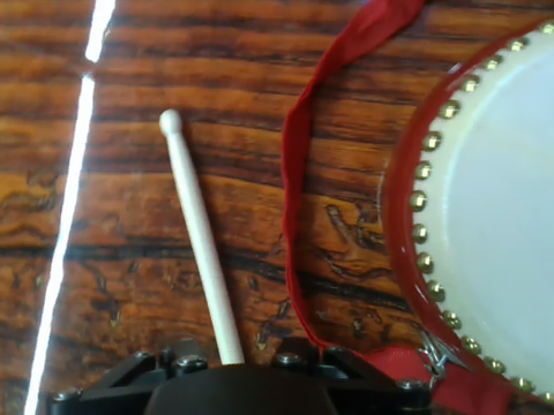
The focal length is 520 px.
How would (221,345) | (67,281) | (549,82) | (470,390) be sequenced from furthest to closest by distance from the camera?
(67,281) → (221,345) → (470,390) → (549,82)

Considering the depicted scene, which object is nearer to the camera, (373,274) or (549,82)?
(549,82)

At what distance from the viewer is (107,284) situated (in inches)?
14.20

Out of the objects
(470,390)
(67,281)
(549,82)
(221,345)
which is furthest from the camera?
(67,281)

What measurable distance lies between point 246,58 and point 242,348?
19.4cm

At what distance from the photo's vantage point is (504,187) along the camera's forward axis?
215 mm

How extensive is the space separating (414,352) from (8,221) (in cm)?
29.2

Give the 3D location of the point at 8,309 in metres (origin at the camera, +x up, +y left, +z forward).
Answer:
(-0.074, 0.195, 0.371)

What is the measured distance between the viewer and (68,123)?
36.3cm

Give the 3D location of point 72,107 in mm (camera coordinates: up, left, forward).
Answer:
(71, 145, 363)

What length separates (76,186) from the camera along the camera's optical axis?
363mm

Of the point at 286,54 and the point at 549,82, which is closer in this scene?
the point at 549,82

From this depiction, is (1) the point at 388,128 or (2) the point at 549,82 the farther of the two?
(1) the point at 388,128

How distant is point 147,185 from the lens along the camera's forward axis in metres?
0.36

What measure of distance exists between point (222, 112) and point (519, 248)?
0.20m

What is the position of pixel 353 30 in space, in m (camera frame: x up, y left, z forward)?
(0.106, -0.046, 0.316)

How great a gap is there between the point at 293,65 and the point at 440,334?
0.19m

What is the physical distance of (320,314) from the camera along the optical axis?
0.34 metres

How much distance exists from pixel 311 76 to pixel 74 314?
232mm

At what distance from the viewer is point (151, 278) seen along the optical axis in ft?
1.17

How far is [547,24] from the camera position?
0.22m

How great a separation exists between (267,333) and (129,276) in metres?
0.10

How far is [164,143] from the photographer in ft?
1.16
